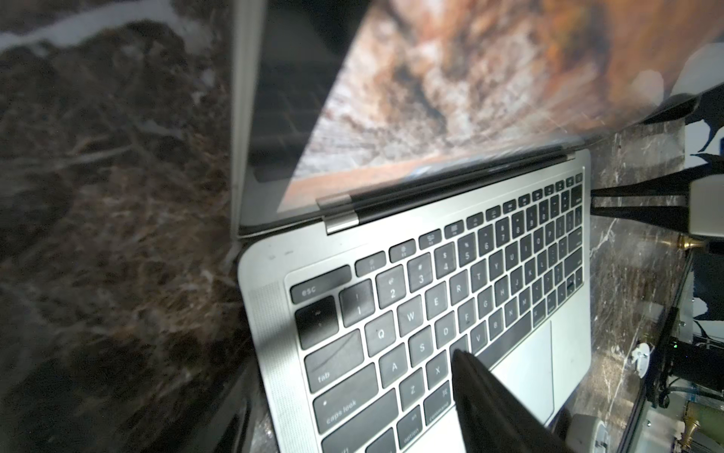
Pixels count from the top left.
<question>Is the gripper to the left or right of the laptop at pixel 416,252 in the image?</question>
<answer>left</answer>
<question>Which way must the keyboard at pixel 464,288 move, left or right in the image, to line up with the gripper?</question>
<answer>left</answer>
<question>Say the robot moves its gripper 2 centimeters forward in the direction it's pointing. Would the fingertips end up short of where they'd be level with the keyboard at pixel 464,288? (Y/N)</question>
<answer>Y</answer>
